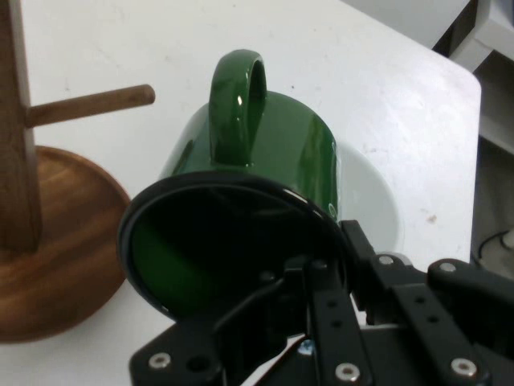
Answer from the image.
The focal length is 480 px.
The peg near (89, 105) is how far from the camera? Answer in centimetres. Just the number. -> 23
